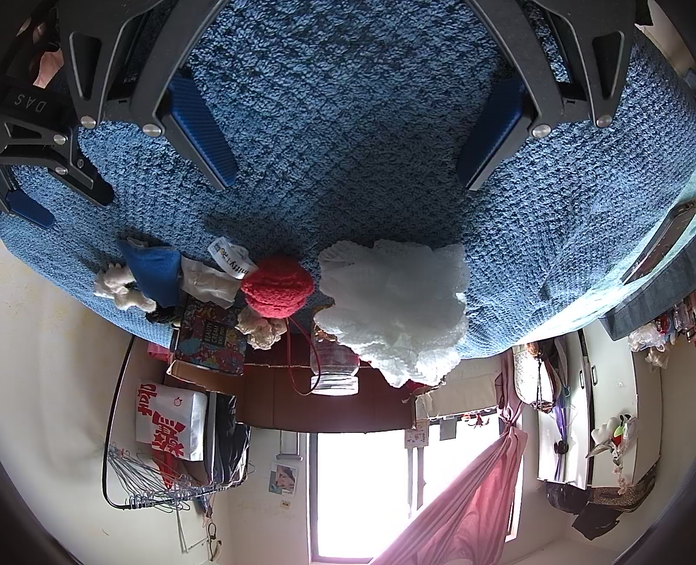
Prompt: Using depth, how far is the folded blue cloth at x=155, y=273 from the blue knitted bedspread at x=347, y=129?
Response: 16.9 centimetres

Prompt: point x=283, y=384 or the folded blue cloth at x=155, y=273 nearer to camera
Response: the folded blue cloth at x=155, y=273

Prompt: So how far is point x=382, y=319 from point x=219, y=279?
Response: 12.4 centimetres

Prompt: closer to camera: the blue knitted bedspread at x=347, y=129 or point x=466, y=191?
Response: the blue knitted bedspread at x=347, y=129

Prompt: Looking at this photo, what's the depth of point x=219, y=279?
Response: 18.1 centimetres

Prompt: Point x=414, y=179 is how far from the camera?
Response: 11.1 centimetres

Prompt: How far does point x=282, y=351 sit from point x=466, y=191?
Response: 25.4 centimetres

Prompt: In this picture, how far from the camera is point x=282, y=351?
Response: 28.6 centimetres

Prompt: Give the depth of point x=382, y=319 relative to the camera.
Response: 12.9 centimetres

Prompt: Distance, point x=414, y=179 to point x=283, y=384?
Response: 51.5 centimetres

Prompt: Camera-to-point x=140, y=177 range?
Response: 9.9 centimetres

